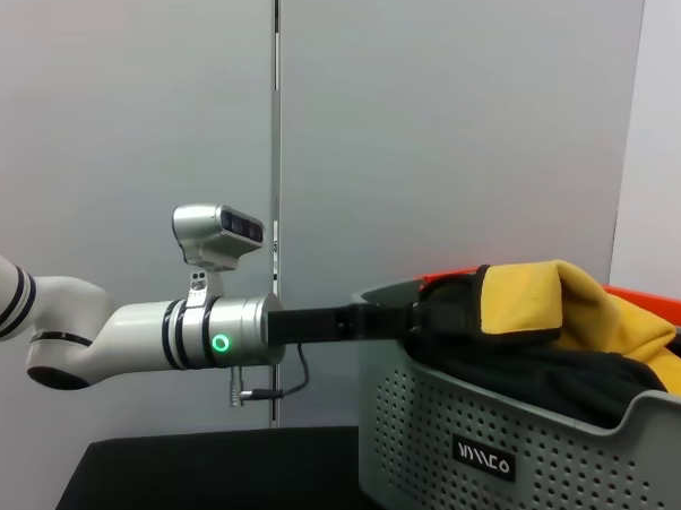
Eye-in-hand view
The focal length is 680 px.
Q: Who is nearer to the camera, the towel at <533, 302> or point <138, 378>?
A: The towel at <533, 302>.
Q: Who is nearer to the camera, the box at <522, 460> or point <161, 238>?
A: The box at <522, 460>.
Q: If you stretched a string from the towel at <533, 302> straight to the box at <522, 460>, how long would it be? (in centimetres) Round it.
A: Roughly 12 cm.
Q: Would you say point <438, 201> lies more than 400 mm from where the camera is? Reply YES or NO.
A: YES.
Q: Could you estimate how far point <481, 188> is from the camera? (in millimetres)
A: Roughly 782 mm.
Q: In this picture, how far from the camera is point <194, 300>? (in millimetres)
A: Roughly 484 mm.
